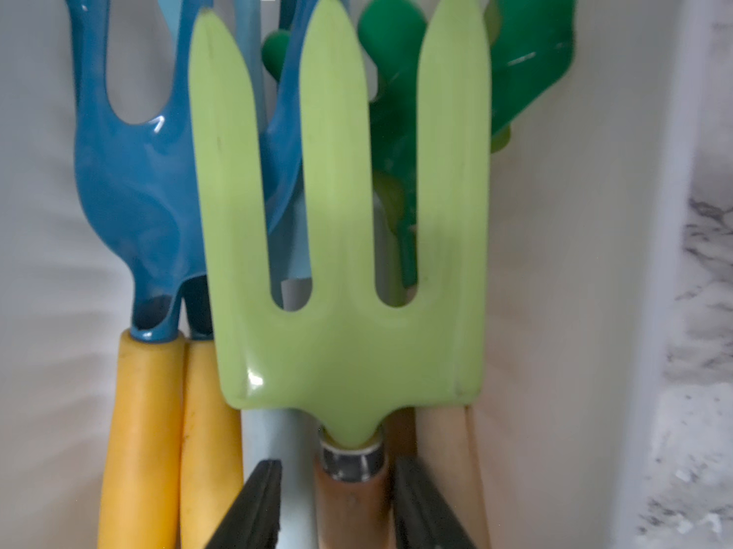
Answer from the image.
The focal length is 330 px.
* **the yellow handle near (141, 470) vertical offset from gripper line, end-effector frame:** up: 0.7 centimeters
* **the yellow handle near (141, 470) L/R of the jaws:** left
